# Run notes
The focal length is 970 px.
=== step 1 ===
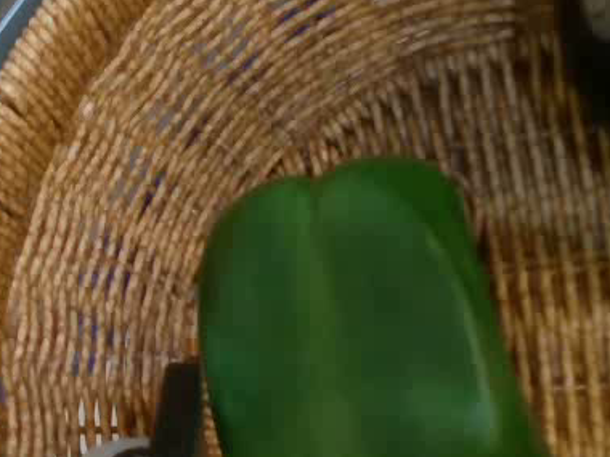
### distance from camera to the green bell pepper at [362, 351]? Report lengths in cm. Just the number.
18.6

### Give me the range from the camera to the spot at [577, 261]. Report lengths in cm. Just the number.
24.2

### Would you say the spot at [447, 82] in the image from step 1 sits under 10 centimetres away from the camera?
No.

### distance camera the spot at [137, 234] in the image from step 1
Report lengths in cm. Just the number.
25.3

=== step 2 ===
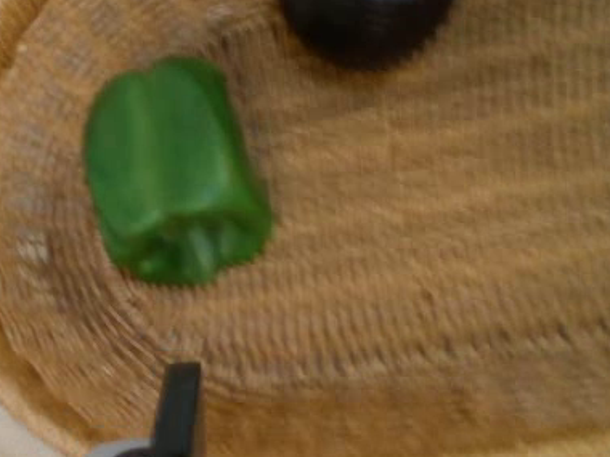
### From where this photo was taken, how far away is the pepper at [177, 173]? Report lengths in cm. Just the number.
35.1

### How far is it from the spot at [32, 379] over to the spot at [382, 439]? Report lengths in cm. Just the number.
13.2

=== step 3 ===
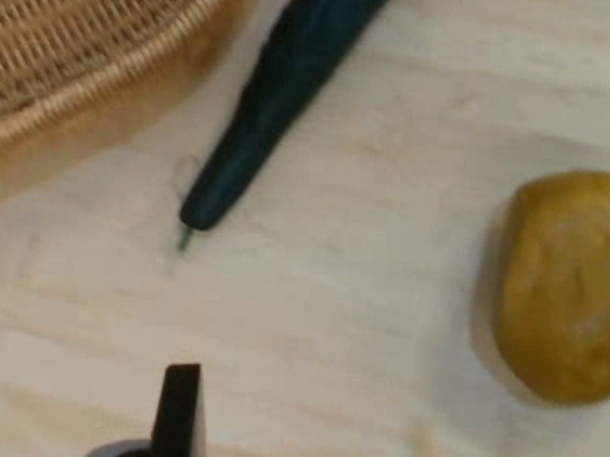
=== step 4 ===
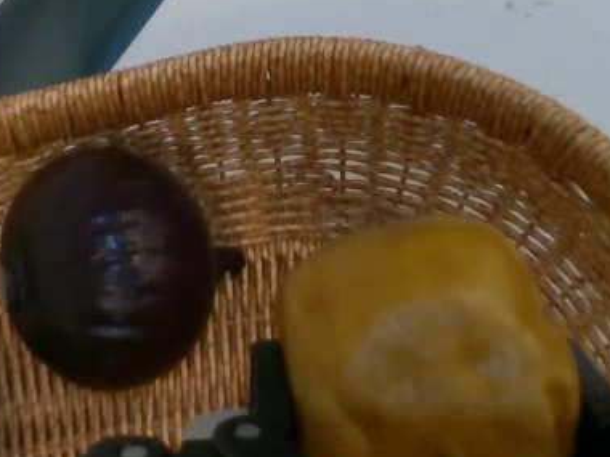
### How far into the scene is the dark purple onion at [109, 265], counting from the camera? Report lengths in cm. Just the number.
29.3

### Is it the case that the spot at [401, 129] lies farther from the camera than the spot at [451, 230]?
Yes.

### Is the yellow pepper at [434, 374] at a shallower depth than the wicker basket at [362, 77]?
Yes.

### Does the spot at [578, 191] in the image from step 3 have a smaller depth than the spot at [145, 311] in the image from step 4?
No.

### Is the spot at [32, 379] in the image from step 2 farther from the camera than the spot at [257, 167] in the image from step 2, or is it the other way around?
spot at [257, 167] in the image from step 2

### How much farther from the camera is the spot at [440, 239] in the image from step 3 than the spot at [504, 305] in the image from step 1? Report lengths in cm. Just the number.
19.0

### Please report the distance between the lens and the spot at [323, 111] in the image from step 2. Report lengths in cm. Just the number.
41.4

